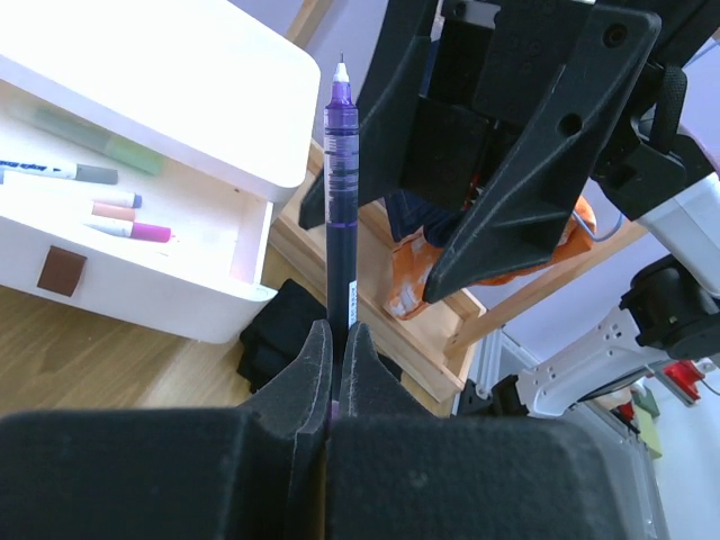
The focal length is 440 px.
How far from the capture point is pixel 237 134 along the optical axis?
1.244ft

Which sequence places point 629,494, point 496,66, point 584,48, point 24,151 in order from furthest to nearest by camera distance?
point 629,494, point 24,151, point 496,66, point 584,48

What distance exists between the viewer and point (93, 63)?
13.02 inches

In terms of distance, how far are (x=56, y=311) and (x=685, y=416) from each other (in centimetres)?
227.9

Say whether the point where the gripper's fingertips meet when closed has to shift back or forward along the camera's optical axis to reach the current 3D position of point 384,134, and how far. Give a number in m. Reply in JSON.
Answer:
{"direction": "forward", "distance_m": 0.056}

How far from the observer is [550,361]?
58.1 centimetres

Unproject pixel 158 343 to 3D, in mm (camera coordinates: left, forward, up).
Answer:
(230, 492, -77)

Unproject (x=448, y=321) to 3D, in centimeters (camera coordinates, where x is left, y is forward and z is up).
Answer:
(-16.4, 85.0, -8.8)

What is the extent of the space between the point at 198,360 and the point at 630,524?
2.818 feet

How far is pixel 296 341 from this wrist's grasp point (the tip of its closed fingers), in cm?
39.2

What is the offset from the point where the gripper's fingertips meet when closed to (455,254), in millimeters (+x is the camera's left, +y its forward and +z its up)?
(-39, 5, 26)

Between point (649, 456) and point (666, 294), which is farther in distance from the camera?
point (649, 456)

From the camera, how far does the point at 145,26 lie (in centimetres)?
39.4

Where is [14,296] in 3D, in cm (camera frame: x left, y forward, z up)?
(34.6, 43.1, -2.1)

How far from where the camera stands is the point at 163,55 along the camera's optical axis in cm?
38.6

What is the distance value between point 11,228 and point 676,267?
56.1cm

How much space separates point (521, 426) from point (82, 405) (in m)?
0.486

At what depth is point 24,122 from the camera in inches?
13.51

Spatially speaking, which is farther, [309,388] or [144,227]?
[144,227]

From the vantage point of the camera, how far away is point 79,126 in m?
0.359

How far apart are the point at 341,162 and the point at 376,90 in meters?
0.107

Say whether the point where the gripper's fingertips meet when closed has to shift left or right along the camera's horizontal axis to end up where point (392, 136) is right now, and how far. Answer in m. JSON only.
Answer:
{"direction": "right", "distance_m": 0.020}

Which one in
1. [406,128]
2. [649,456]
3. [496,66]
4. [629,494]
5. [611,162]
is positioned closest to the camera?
[496,66]

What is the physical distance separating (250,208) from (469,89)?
27.0 centimetres

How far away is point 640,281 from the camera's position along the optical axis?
472mm

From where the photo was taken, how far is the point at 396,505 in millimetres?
29

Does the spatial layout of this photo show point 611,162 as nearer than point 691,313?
Yes
